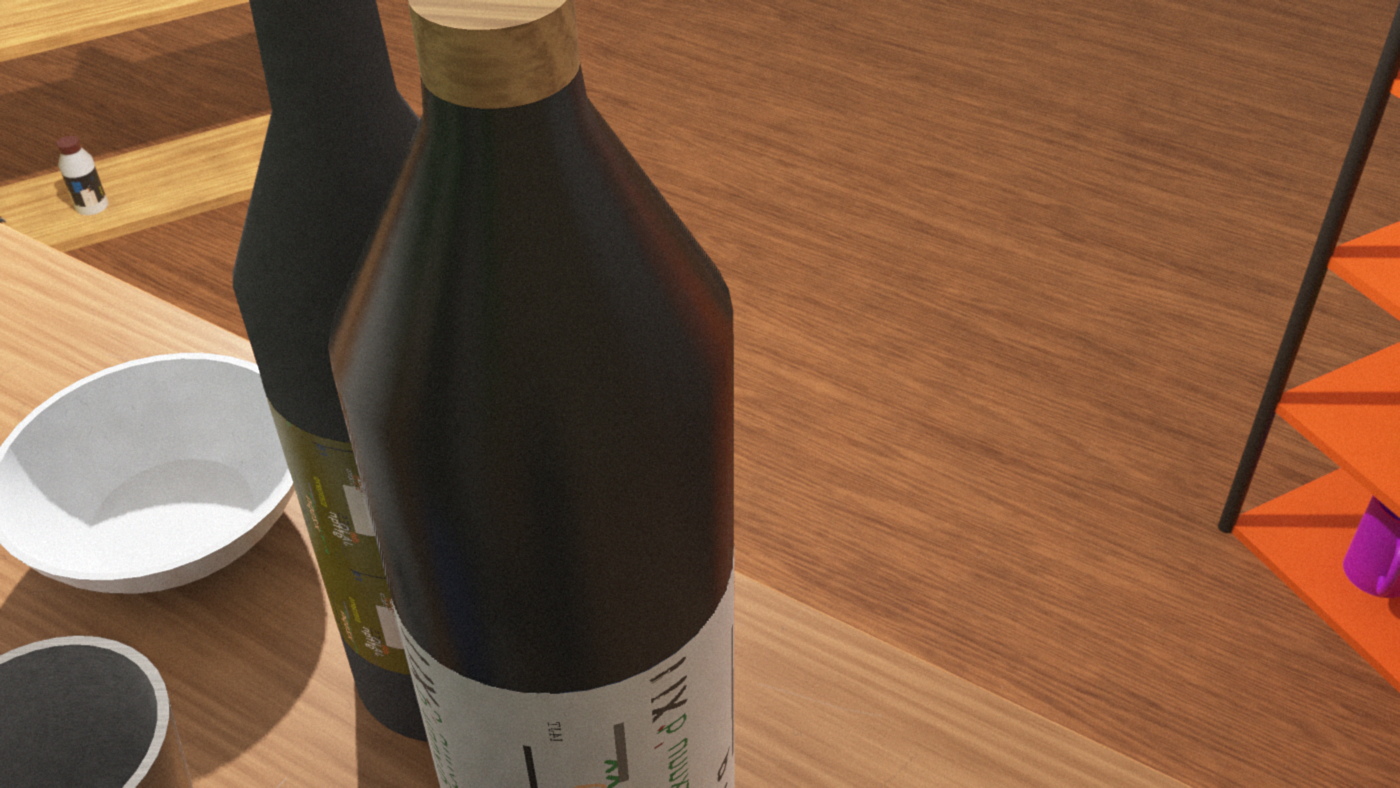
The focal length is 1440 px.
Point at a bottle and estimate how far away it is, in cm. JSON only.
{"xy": [544, 426], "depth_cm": 28.2}
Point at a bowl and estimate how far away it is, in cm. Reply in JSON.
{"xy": [144, 475], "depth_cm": 59.9}
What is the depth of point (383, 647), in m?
0.47
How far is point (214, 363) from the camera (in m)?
0.60
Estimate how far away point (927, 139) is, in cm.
225.6
